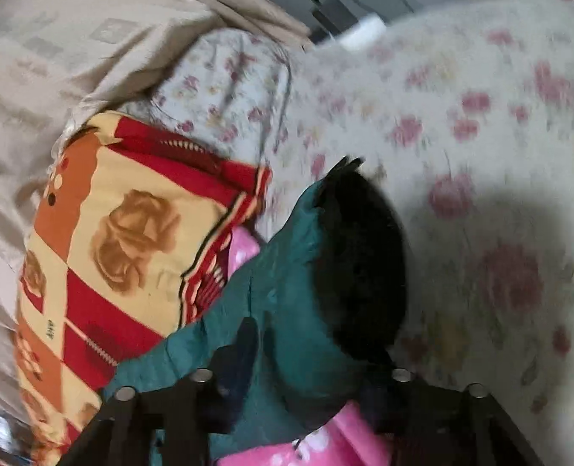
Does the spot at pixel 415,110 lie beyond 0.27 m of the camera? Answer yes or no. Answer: no
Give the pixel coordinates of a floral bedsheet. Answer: 483,104
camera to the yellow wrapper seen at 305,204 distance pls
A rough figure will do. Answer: No yellow wrapper in view, so I can't say.
